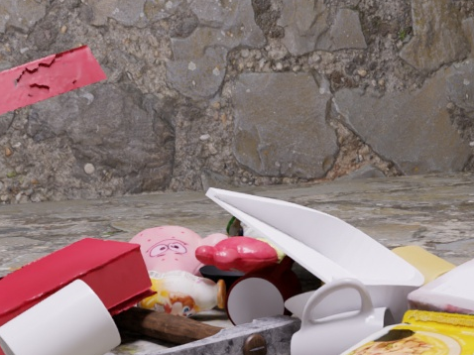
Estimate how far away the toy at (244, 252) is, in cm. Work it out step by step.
Edge pixels: (197, 246), (280, 261)
True size ≈ 10.5 cm
Apparent size = √((280 - 197)² + (261 - 246)²) = 84 px
Focal length ≈ 910 px
Depth = focal length · true size / apparent size = 910 · 10.5 / 84 = 113.8 cm
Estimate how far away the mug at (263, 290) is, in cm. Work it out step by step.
Edge pixels: (226, 311), (299, 279)
True size ≈ 9.3 cm
Apparent size = √((299 - 226)² + (311 - 279)²) = 80 px
Depth = focal length · true size / apparent size = 910 · 9.3 / 80 = 105.8 cm
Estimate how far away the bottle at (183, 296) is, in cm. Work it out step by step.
Edge pixels: (151, 287), (219, 301)
True size ≈ 8.6 cm
Apparent size = √((219 - 151)² + (301 - 287)²) = 69 px
Depth = focal length · true size / apparent size = 910 · 8.6 / 69 = 113.4 cm
